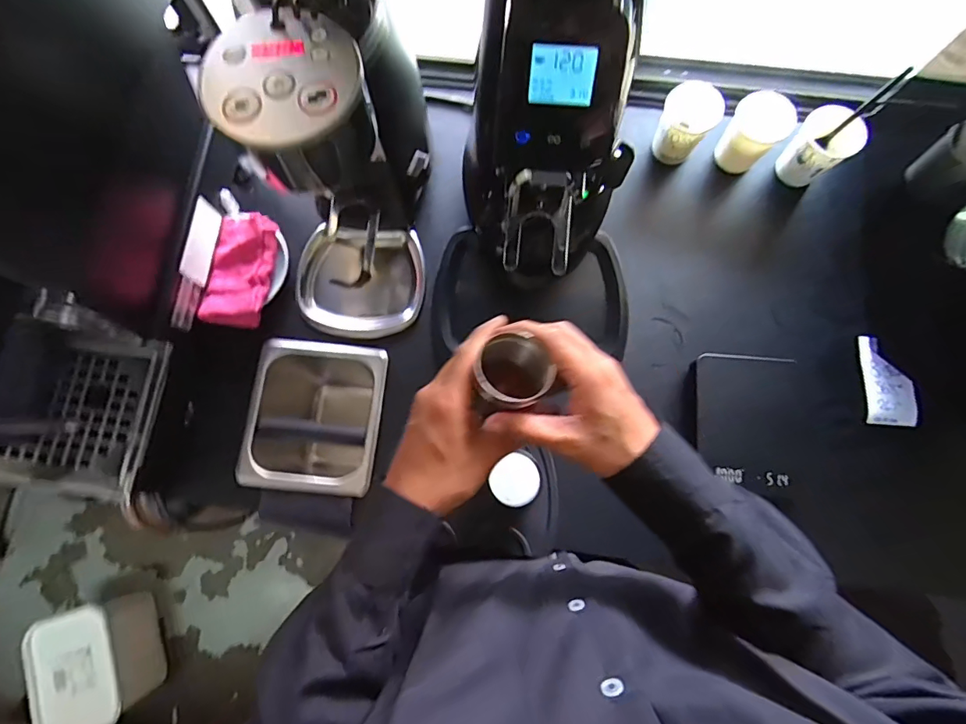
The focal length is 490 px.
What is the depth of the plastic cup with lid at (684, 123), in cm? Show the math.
Edge pixels: (716, 88), (653, 156)
True size parallel to the image plane ≈ 12.0 cm
Apparent size = √((716 − 653)² + (156 − 88)²) = 93 px
Depth = focal length × true size / apparent size = 490 × 12.0 / 93 = 63.2 cm
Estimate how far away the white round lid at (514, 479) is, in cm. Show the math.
Edge pixels: (514, 451), (514, 508)
True size parallel to the image plane ≈ 6.3 cm
Apparent size = 508 − 451 = 57 px
Depth = focal length × true size / apparent size = 490 × 6.3 / 57 = 54.2 cm
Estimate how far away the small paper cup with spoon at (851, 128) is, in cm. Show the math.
Edge pixels: (776, 161), (911, 72)
True size parallel to the image plane ≈ 19.8 cm
Apparent size = √((911 − 776)² + (161 − 72)²) = 162 px
Depth = focal length × true size / apparent size = 490 × 19.8 / 162 = 59.9 cm
